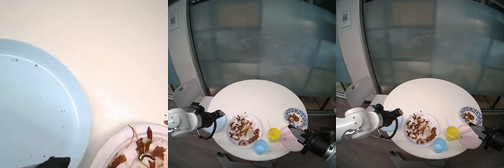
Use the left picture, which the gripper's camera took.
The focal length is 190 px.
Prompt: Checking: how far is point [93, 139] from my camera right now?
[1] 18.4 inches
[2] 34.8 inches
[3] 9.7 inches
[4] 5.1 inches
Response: 3

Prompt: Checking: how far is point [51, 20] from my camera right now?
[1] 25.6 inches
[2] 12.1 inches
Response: 2

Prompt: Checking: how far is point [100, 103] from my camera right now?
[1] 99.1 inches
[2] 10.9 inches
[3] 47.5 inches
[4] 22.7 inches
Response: 2

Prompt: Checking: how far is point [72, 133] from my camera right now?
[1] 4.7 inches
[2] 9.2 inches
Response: 2

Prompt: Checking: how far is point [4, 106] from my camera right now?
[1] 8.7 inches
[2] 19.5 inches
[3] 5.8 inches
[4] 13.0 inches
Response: 1

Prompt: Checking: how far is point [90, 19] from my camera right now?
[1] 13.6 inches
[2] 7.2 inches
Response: 1

